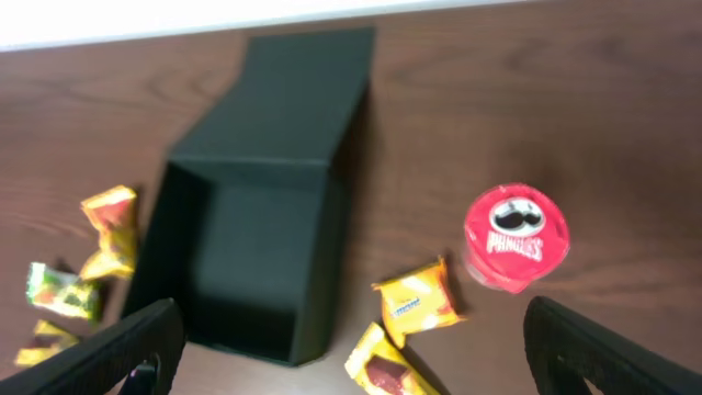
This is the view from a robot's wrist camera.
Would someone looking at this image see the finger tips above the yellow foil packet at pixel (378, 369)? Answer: Yes.
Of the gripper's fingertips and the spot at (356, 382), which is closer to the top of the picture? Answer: The gripper's fingertips.
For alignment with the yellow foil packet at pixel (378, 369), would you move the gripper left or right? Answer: Right.
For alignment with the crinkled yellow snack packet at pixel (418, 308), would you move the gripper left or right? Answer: Right.
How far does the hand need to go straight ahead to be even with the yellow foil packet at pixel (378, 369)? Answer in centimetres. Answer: 16.1 centimetres.
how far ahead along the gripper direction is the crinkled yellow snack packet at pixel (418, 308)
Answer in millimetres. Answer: 185 millimetres.
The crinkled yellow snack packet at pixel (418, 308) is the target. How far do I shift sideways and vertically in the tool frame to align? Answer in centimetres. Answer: Right: 6.4 centimetres, down: 16.1 centimetres.
